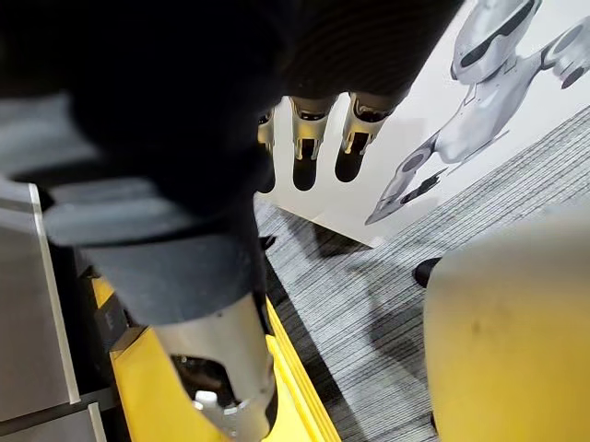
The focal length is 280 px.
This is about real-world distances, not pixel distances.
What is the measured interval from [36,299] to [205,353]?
1056 mm

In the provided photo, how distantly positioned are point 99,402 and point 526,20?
117.6 cm

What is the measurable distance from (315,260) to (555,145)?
0.503 m

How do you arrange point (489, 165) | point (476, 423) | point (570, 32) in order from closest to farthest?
point (476, 423) → point (570, 32) → point (489, 165)

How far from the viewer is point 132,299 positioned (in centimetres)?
7.4

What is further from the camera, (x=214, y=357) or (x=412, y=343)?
(x=412, y=343)

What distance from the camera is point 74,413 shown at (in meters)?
0.765

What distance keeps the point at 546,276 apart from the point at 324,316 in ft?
1.871

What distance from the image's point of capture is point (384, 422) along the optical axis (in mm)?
561

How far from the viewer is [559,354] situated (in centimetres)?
10.7

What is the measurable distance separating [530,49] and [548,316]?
26.4 centimetres

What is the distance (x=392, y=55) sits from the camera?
0.248ft

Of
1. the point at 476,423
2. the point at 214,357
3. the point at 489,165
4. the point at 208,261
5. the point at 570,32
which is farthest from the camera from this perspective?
the point at 489,165

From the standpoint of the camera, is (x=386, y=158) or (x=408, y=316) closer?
(x=386, y=158)

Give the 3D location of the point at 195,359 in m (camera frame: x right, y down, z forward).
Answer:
(-0.030, 0.042, 0.091)

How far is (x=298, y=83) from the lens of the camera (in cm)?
8.4

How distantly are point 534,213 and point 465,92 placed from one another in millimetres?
364

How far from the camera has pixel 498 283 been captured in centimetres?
14.5

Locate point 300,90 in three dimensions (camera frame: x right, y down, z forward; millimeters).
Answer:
(4, -44, 89)

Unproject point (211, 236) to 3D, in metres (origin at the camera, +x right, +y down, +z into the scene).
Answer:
(-0.018, 0.001, 0.067)

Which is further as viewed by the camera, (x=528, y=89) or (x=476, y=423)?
(x=528, y=89)

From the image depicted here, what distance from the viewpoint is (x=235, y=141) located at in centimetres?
5.7

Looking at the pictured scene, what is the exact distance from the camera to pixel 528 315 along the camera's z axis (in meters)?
0.123
